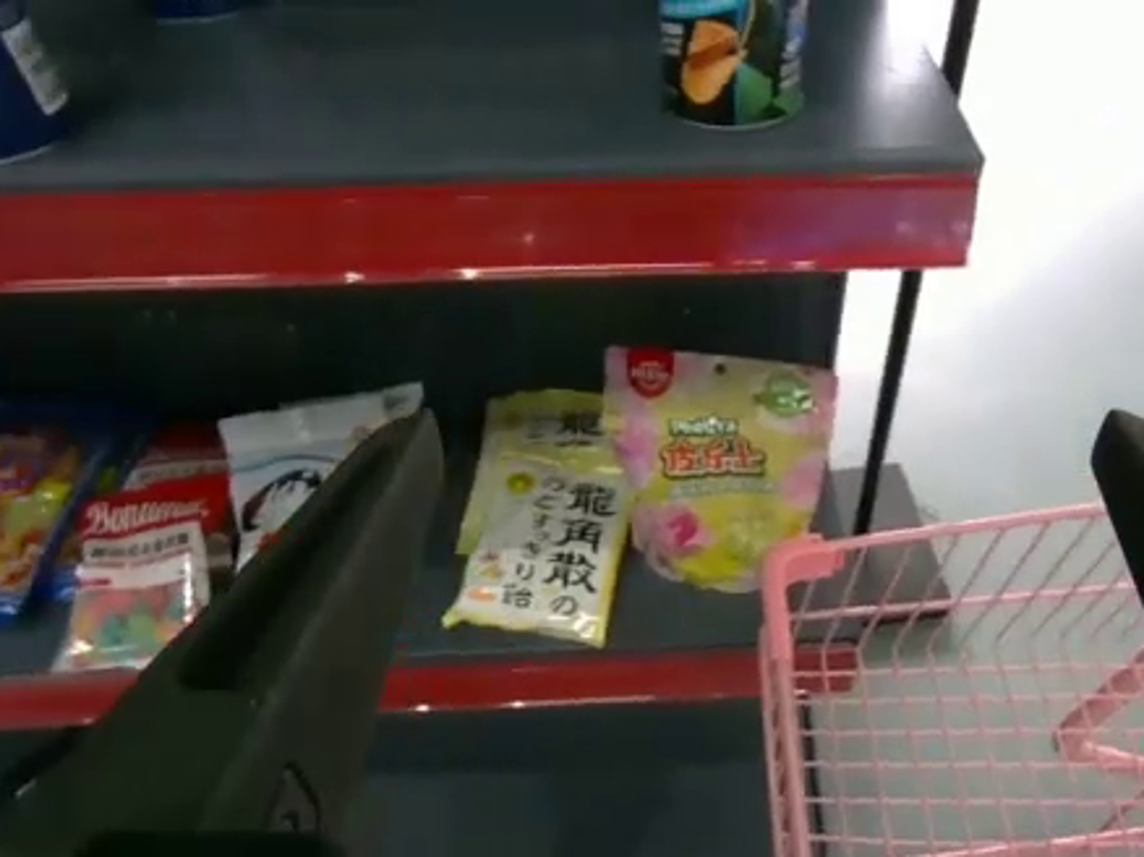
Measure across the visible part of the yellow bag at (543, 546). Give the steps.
True size ≈ 11.8 cm
Opposite edges: (482, 538), (619, 557)
Apparent size = √((619 − 482)² + (557 − 538)²) = 138 px
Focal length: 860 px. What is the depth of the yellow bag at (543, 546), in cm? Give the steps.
Depth = focal length × true size ÷ apparent size = 860 × 11.8 ÷ 138 = 73.5 cm
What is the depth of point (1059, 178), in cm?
207.1
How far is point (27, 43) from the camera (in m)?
0.38
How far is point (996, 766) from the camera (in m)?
1.09
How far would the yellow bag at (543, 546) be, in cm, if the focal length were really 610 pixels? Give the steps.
Depth = focal length × true size ÷ apparent size = 610 × 11.8 ÷ 138 = 52.2 cm
